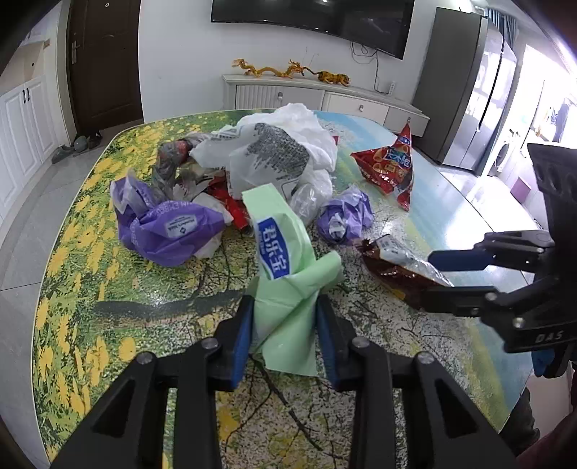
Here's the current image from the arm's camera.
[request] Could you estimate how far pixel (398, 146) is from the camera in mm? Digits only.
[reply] 208
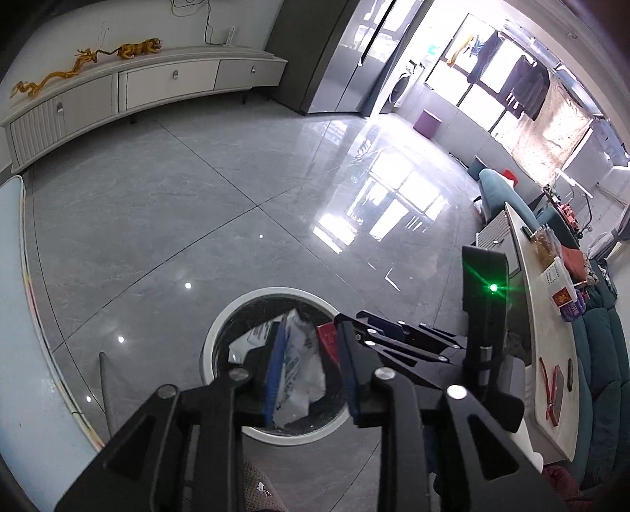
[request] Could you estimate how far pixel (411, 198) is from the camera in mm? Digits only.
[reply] 1397
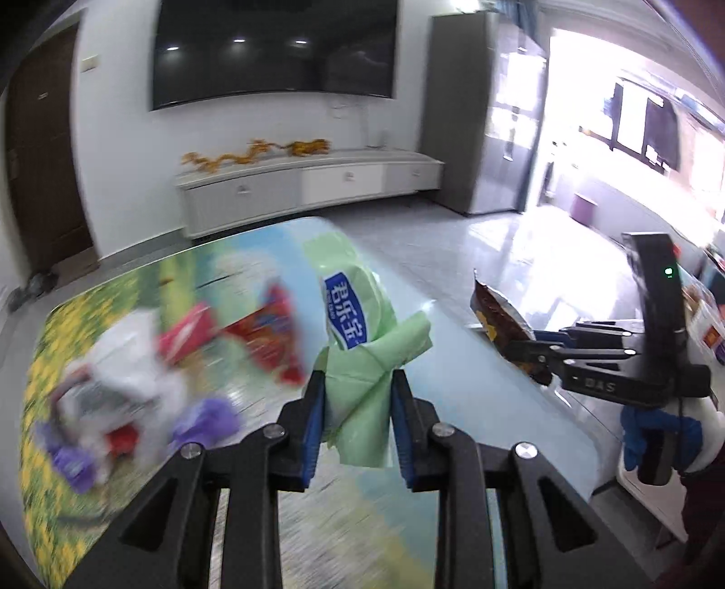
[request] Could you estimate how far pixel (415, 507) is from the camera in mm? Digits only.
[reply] 159
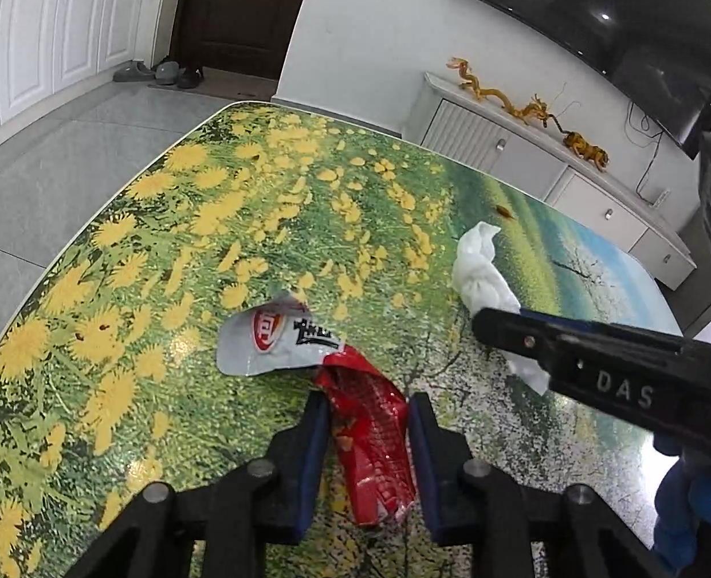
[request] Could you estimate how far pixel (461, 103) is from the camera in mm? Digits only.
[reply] 1081
